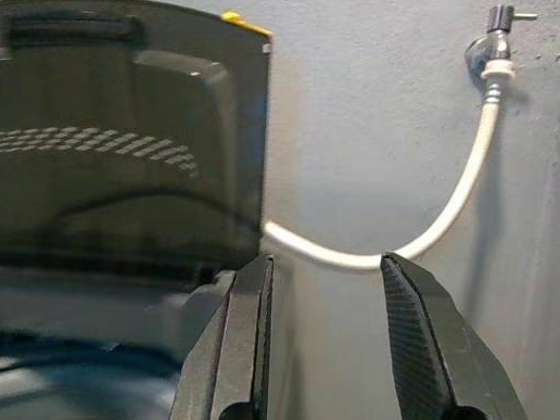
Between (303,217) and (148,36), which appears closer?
(148,36)

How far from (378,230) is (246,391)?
58.5 centimetres

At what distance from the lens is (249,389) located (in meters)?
0.07

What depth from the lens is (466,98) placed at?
59.6cm

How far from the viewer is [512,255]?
2.020 feet

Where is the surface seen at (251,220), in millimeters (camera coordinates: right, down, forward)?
(-32, 12, 494)

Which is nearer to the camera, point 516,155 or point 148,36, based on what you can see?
point 148,36

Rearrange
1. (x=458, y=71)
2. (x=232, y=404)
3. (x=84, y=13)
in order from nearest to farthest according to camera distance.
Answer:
(x=232, y=404) → (x=84, y=13) → (x=458, y=71)

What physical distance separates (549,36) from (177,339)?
1.995ft

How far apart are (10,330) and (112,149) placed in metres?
0.26

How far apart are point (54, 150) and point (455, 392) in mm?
537

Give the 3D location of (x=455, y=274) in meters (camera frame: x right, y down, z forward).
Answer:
(0.252, 0.092, 0.631)

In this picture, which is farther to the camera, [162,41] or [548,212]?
[548,212]

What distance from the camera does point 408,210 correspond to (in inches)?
24.61

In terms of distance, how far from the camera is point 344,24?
609 millimetres

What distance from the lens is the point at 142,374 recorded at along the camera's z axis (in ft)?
1.75

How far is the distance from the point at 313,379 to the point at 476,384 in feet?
2.15

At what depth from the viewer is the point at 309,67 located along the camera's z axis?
62.0 centimetres

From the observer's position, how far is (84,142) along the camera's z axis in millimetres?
503

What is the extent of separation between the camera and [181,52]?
18.37 inches

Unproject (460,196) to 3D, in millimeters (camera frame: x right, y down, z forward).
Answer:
(200, -14, 486)

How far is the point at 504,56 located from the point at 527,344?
40.1 centimetres

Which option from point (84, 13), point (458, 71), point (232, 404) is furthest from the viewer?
point (458, 71)
